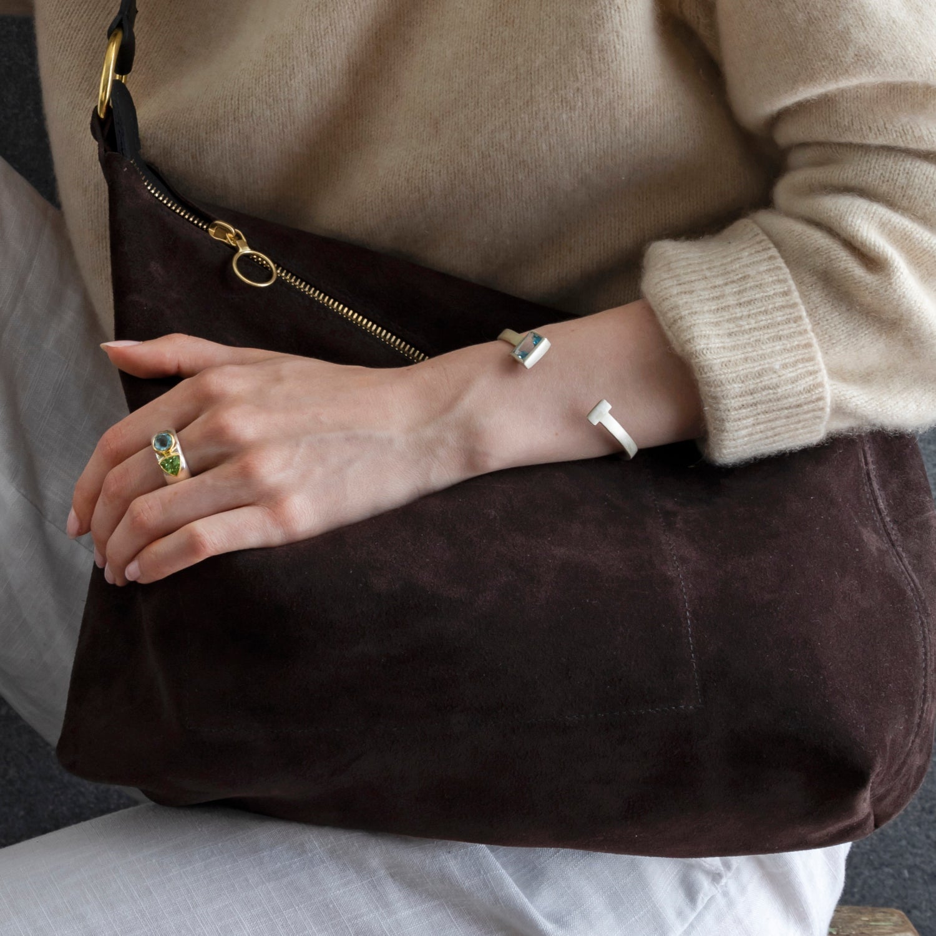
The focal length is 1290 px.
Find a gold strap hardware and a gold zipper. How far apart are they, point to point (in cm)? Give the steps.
Gold strap hardware: at (110, 71), depth ≈ 62.9 cm
Gold zipper: at (286, 273), depth ≈ 64.8 cm
Offset in the image plane ≈ 12.6 cm
Depth offset = 64.8 − 62.9 = 1.9 cm
Total distance = √(offset in the image plane² + depth offset²) = √(12.6² + 1.9²) = 12.7 cm
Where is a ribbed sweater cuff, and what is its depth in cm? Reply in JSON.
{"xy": [741, 340], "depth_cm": 60.4}
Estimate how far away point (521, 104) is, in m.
0.640
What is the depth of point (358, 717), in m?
0.568
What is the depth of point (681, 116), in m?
0.647
